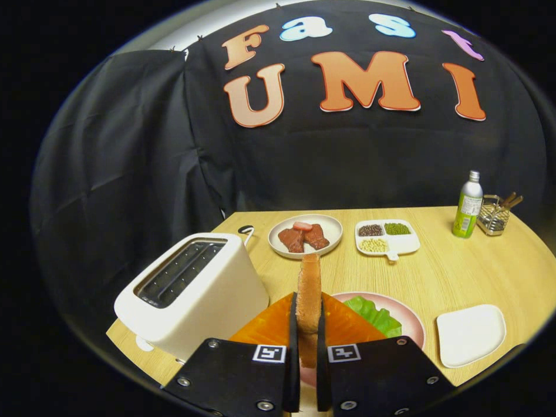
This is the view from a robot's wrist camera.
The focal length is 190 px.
Query: Taking depth into account, what's the distance between the spot at pixel (x=233, y=288) and the spot at pixel (x=196, y=186)?
Result: about 0.866 m
Query: what depth is the leafy greens at (x=373, y=313) at
Result: about 0.221 m
Query: What is the direct line distance between the pink plate at (x=411, y=322) and the orange sheet at (x=273, y=326)?
Result: about 0.243 m
Query: Estimate the camera's range to the spot at pixel (x=282, y=181).
Result: about 0.875 m
Query: please estimate depth for the spot at pixel (x=325, y=170)
Result: about 0.753 m
Query: Say how far the leafy greens at (x=373, y=313) is from the toaster at (x=194, y=290).
Result: about 0.249 m
Query: At what distance from the camera does the pink plate at (x=411, y=322) appear?
Result: about 0.181 m
Query: What's the straight distance from the spot at pixel (x=282, y=181) over to the spot at pixel (x=274, y=340)?
Result: about 0.830 m
